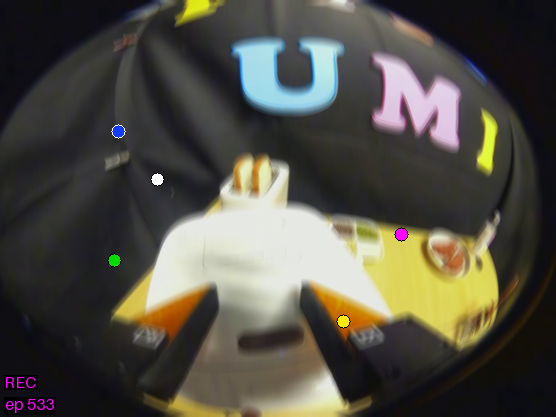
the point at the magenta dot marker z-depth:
49.7 cm
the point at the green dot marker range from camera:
53.8 cm
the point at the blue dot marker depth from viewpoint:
44.8 cm
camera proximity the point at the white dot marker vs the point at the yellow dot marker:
the point at the yellow dot marker
